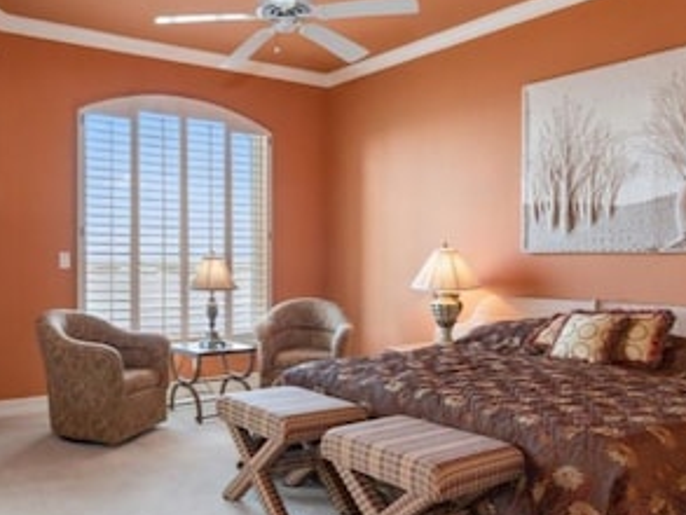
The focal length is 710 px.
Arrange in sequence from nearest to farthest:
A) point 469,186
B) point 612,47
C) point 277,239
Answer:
point 612,47, point 469,186, point 277,239

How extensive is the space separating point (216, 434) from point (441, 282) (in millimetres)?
1882

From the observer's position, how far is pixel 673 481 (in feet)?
8.50

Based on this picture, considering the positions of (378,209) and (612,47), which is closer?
(612,47)

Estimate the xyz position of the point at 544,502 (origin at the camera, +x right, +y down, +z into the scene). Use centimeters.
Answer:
(68, 86, 261)

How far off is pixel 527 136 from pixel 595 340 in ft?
5.58

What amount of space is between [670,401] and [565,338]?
111 cm

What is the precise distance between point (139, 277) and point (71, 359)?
1426 millimetres

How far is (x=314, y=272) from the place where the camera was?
6.90 meters

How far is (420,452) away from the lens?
2.65 metres

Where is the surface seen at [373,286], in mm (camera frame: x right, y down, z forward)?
(235, 261, 6446)

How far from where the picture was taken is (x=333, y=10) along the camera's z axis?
317 centimetres

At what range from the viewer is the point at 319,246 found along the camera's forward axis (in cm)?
693

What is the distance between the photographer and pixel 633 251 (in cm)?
456

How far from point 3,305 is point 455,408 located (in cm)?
354

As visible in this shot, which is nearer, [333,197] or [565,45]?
[565,45]

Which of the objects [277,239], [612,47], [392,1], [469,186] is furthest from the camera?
[277,239]

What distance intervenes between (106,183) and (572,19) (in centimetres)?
357

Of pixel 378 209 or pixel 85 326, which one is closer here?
pixel 85 326

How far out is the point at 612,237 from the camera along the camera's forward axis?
4.65 meters

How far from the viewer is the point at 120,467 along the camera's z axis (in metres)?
3.91

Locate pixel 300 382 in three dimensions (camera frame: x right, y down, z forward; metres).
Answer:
(-0.25, 0.68, 3.85)

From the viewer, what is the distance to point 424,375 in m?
3.59
